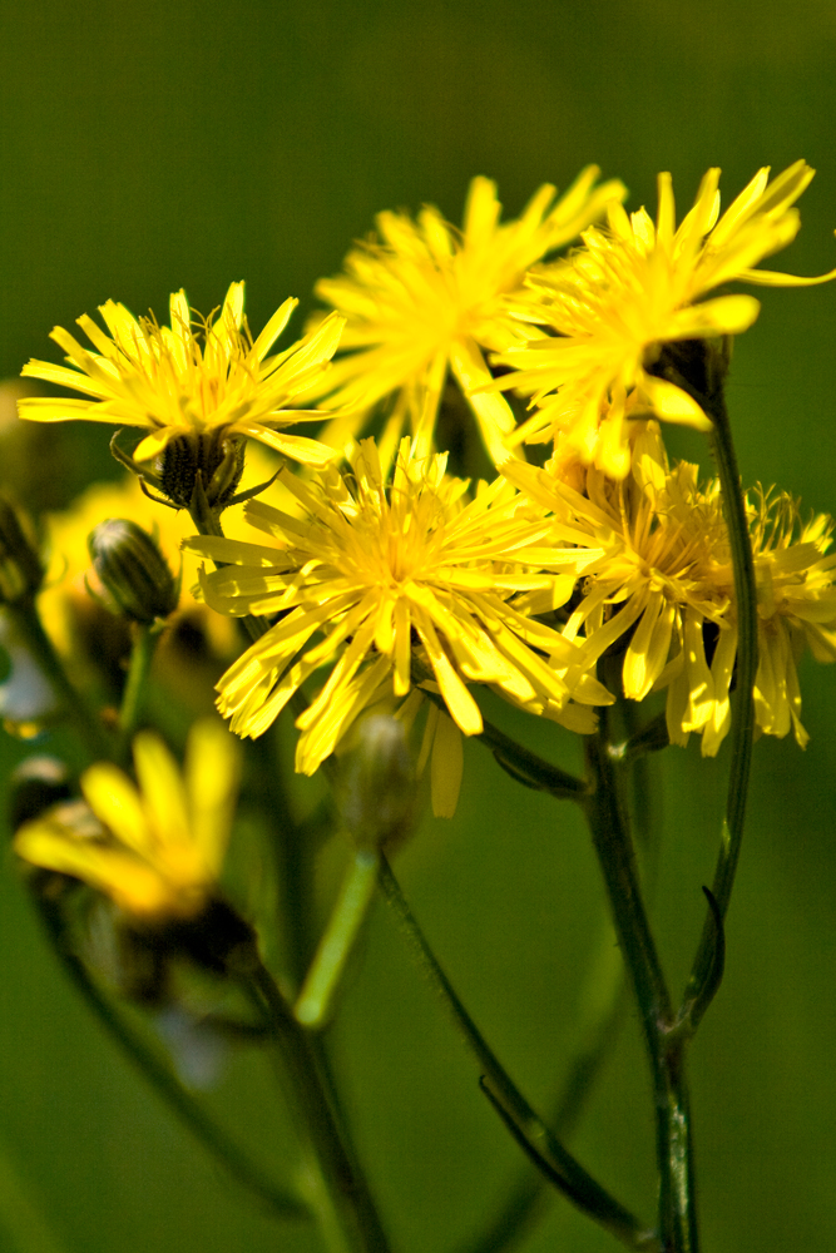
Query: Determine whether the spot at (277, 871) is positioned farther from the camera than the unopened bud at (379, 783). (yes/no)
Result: yes
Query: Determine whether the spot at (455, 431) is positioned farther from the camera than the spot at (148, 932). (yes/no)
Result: yes
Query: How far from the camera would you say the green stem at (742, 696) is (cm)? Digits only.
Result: 11.2
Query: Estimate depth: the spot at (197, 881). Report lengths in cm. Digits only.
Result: 13.1
